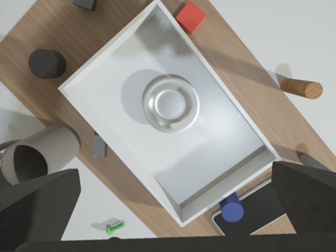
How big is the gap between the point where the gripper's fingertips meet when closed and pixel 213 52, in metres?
0.293

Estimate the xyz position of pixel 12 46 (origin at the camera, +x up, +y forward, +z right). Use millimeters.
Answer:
(123, 407, -242)

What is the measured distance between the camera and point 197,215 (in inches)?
16.12

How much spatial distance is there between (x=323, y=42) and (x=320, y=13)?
0.134ft

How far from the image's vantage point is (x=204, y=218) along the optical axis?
461 mm

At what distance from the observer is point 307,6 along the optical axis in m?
0.376

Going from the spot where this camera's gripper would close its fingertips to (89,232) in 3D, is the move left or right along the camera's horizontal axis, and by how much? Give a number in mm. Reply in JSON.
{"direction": "left", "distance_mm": 149}

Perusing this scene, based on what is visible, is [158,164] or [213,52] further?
[158,164]

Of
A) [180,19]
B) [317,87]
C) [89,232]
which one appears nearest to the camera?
[317,87]

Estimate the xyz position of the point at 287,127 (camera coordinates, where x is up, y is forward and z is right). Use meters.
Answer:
(-0.002, 0.416, 0.190)

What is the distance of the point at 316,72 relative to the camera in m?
0.396

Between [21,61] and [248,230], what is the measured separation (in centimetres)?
46.8

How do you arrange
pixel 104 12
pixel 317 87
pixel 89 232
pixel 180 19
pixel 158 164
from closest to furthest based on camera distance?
pixel 317 87 → pixel 180 19 → pixel 104 12 → pixel 158 164 → pixel 89 232

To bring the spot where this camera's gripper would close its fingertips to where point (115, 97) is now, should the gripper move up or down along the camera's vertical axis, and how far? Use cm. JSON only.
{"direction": "up", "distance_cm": 7.3}

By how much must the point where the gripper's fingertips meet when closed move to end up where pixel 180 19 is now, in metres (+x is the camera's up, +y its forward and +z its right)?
(0.174, 0.213, 0.014)

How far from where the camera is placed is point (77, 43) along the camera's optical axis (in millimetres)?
401

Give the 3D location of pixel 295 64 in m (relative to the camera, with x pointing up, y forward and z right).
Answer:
(0.093, 0.395, 0.192)

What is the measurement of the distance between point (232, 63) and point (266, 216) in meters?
0.263

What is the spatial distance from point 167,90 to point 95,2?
164mm

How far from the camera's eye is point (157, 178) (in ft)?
1.457

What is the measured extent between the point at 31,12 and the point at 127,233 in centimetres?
39.8

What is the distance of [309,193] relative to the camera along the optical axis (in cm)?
10.4

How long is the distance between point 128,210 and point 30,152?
0.622 ft

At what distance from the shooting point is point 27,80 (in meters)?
0.418

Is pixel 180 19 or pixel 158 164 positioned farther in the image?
pixel 158 164

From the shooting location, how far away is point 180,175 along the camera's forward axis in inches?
17.35

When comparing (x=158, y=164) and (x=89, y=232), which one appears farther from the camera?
(x=89, y=232)
